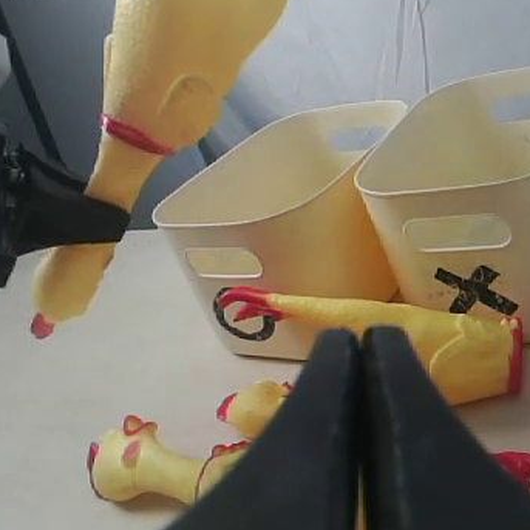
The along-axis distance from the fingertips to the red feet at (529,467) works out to 8.4 inches.
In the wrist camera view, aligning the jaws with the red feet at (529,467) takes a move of 3.4 inches right and 7.9 inches down.
